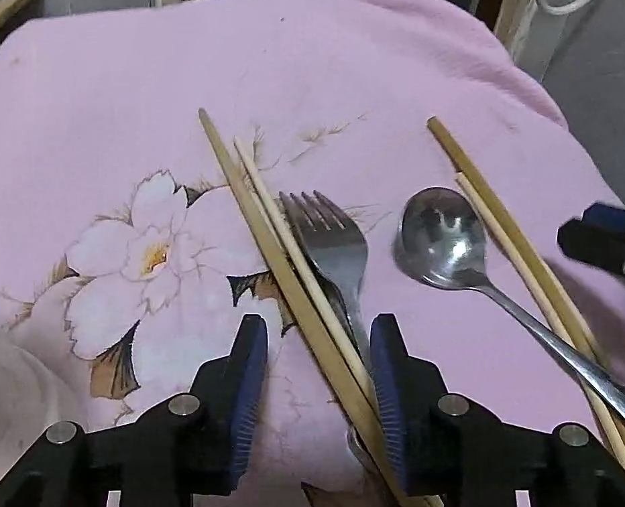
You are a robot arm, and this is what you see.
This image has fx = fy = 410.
| distance camera to the steel spoon at <438, 240> | 16.6 cm |
| distance from camera to the pink cloth at <110, 92> | 23.2 cm |
| sensor-to-steel fork at <328, 232> distance | 17.0 cm |
| the spot at pixel <288, 284> depth from viewpoint | 15.8 cm |
| the spot at pixel <285, 407>-the spot at pixel <241, 137> closer to camera | The spot at pixel <285, 407> |
| viewer distance to the spot at pixel <515, 420> | 13.4 cm |
| the spot at pixel <272, 84> z distance from camera | 25.0 cm |
